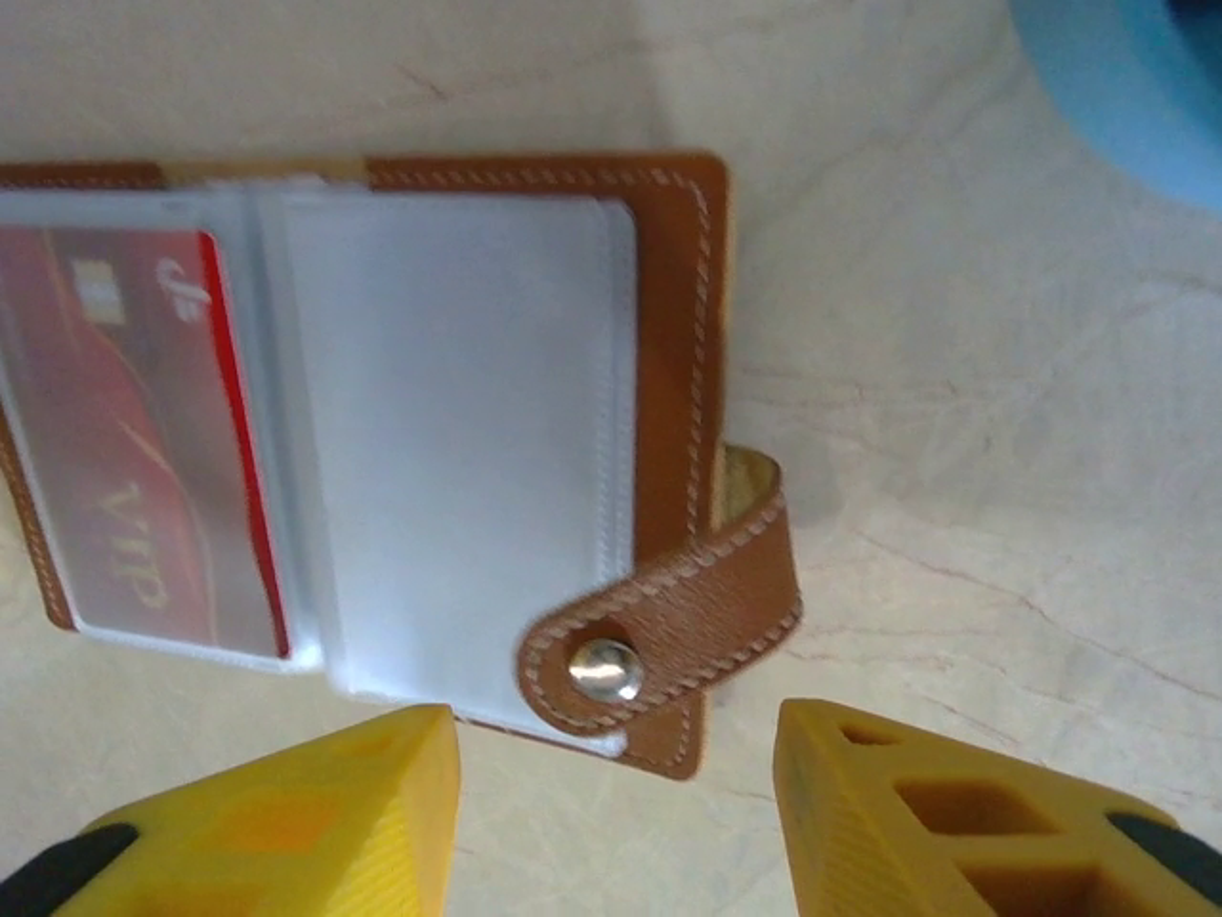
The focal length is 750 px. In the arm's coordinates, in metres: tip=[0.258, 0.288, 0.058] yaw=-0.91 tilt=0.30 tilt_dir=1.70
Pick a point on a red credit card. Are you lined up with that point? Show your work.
Red credit card: at (117, 339)
Going straight down, the gripper lands at: (637, 685)
Gap right in the picture ≈ -0.100 m
Gap up in the picture ≈ 0.044 m
Picture right, in the arm's axes = (cos(yaw), sin(yaw)) = (cos(-0.91), sin(-0.91)) = (0.614, -0.790)
Picture up, in the arm's axes = (-sin(yaw), cos(yaw)) = (0.790, 0.614)
Move = gap right × picture right + gap up × picture up = -0.100 × (0.614, -0.790) + 0.044 × (0.790, 0.614) = (-0.027, 0.106) m
Target = tip + move = (0.258, 0.288) + (-0.027, 0.106) = (0.231, 0.394) m
Distance to move = √((-0.027)² + 0.106²) = 0.109 m
Lined up (within 0.02 m)? 0.109 ≥ 0.02, so no
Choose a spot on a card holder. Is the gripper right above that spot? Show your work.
Card holder: at (690, 593)
Going straight down, the gripper lands at: (637, 685)
Gap right in the picture ≈ 0.006 m
Gap up in the picture ≈ 0.013 m
Picture right, in the arm's axes = (cos(yaw), sin(yaw)) = (cos(-0.91), sin(-0.91)) = (0.614, -0.790)
Picture up, in the arm's axes = (-sin(yaw), cos(yaw)) = (0.790, 0.614)
Move = gap right × picture right + gap up × picture up = 0.006 × (0.614, -0.790) + 0.013 × (0.790, 0.614) = (0.014, 0.003) m
Target = tip + move = (0.258, 0.288) + (0.014, 0.003) = (0.272, 0.291) m
Distance to move = √(0.014² + 0.003²) = 0.014 m
Lined up (within 0.02 m)? 0.014 < 0.02, so yes
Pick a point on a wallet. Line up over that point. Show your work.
Wallet: at (371, 421)
Going straight down, the gripper lands at: (637, 685)
Gap right in the picture ≈ -0.051 m
Gap up in the picture ≈ 0.031 m
Picture right, in the arm's axes = (cos(yaw), sin(yaw)) = (cos(-0.91), sin(-0.91)) = (0.614, -0.790)
Picture up, in the arm's axes = (-sin(yaw), cos(yaw)) = (0.790, 0.614)
Move = gap right × picture right + gap up × picture up = -0.051 × (0.614, -0.790) + 0.031 × (0.790, 0.614) = (-0.007, 0.059) m
Target = tip + move = (0.258, 0.288) + (-0.007, 0.059) = (0.251, 0.347) m
Distance to move = √((-0.007)² + 0.059²) = 0.059 m
Lined up to begin with (within 0.02 m)? 0.059 ≥ 0.02, so no
